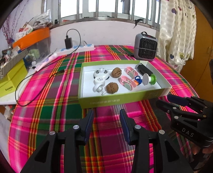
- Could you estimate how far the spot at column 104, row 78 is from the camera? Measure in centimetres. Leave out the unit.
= 22.6
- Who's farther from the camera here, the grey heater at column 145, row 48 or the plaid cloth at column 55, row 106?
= grey heater
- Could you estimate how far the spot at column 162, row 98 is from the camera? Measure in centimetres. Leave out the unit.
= 19.2
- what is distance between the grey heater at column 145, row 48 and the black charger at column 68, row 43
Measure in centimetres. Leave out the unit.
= 41.0
